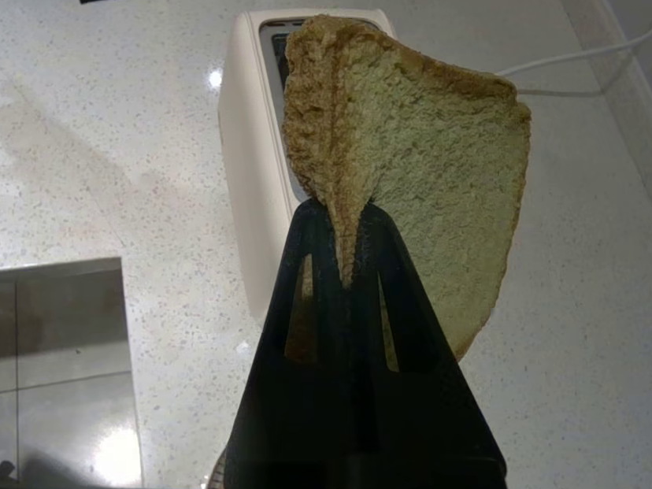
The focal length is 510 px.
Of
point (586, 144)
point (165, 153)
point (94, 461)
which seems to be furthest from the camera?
point (94, 461)

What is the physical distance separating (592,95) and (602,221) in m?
0.182

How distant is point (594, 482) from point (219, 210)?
41.4cm

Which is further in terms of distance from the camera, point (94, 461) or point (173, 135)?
point (94, 461)

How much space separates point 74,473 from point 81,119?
93.1 cm

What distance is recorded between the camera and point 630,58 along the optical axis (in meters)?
0.649

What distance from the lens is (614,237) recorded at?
0.590 metres

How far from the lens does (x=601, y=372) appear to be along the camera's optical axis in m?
0.513

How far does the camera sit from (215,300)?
0.451 meters

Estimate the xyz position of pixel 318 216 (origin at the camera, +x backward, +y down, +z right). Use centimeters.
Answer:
(-11.8, -0.6, -0.2)

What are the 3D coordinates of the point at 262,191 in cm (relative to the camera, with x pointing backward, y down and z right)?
(-34.9, -3.6, -4.4)

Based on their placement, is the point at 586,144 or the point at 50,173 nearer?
the point at 50,173

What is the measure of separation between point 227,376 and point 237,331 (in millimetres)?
39

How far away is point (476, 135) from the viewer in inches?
5.53

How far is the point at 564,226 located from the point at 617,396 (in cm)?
18.2

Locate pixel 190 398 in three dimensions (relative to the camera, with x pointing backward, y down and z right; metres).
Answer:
(-0.412, 0.127, -0.112)

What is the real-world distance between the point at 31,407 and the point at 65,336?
0.172 metres

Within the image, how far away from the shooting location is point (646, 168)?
626 mm

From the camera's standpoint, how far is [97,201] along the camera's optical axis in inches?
18.01

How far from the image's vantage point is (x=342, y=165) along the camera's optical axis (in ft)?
0.392

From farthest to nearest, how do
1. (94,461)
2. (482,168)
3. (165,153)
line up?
1. (94,461)
2. (165,153)
3. (482,168)

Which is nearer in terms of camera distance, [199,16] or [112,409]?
[199,16]

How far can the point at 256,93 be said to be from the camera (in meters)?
0.343
